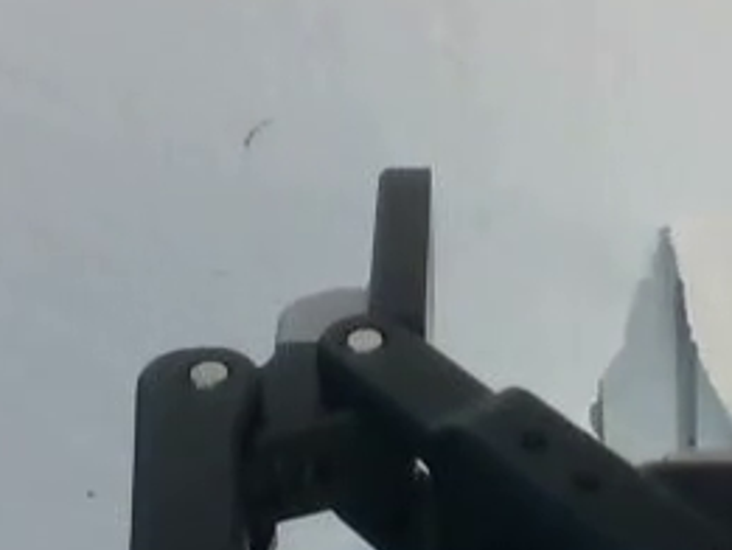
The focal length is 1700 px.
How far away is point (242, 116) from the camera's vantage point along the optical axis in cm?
62.3

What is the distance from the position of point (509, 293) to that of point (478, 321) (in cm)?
1.9

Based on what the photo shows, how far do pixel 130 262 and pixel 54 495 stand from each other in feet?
0.47

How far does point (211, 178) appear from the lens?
2.109ft

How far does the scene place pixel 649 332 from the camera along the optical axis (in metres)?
0.67

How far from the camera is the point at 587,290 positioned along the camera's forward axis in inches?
26.14

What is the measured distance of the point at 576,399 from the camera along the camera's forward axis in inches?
27.63

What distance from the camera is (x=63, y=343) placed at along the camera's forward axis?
0.70 meters

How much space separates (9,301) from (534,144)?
0.22 metres

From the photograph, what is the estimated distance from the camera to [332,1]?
590 millimetres

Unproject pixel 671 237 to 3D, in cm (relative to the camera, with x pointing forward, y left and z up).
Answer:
(64.2, -11.5, 1.5)

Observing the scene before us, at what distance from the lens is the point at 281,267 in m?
0.67

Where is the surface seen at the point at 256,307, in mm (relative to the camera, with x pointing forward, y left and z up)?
(682, 43, -13)

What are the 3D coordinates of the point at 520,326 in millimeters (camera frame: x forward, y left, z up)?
(679, -61, -20)

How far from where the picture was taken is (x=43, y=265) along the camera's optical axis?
26.58 inches
